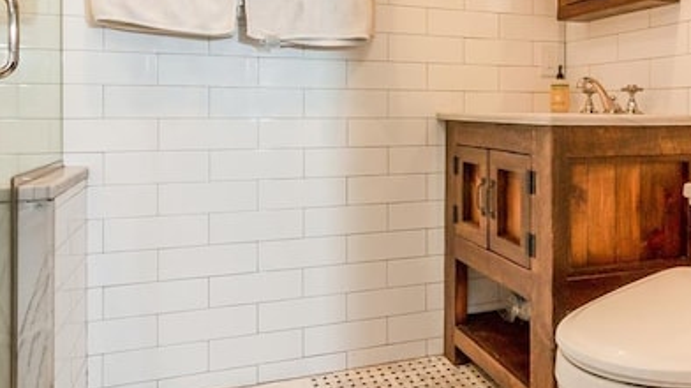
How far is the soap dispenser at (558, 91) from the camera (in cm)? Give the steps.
Endpoints: (560, 64), (559, 113)
Actual size ~ 18.1 cm
Size in the image = sqrt((560 - 559)**2 + (113 - 64)**2) = 49 px
Focal length ~ 550 px
Distance = focal length * actual size / size in the image = 550 * 18.1 / 49 = 203.2 cm
